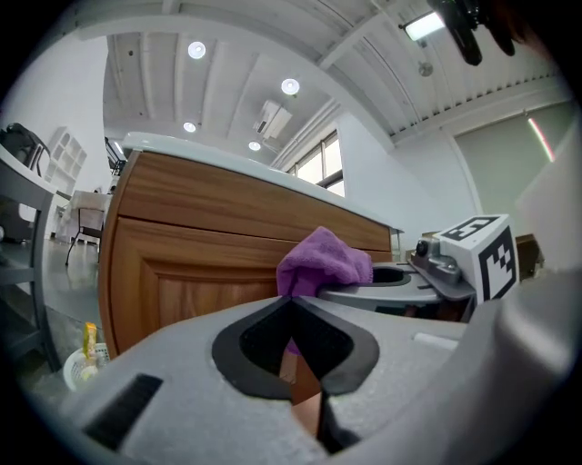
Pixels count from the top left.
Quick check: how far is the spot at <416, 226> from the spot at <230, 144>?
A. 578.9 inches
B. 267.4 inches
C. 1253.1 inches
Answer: B
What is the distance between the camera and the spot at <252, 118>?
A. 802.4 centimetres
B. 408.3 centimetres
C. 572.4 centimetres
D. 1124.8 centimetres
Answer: B
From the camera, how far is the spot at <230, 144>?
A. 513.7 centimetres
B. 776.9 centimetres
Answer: A
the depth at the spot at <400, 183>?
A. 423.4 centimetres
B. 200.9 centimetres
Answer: B
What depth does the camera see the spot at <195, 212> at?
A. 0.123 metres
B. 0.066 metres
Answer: A
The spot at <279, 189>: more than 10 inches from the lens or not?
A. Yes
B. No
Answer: B
